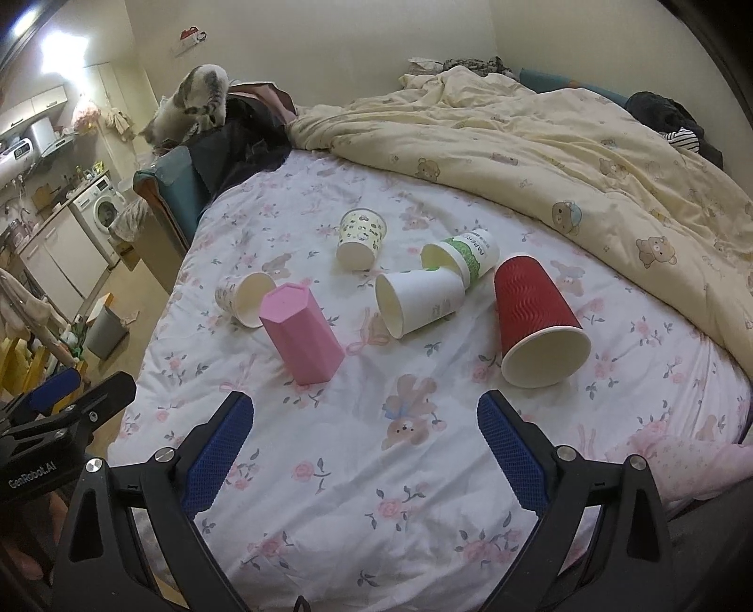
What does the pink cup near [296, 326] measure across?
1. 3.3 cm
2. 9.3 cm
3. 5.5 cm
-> 3
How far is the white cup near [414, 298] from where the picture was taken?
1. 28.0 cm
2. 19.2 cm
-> 1
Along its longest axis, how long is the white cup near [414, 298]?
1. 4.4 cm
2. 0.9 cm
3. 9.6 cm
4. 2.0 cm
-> 3
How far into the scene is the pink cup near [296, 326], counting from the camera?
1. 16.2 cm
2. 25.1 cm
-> 2
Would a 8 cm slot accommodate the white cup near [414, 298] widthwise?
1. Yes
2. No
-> 1
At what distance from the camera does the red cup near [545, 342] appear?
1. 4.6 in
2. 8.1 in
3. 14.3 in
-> 2
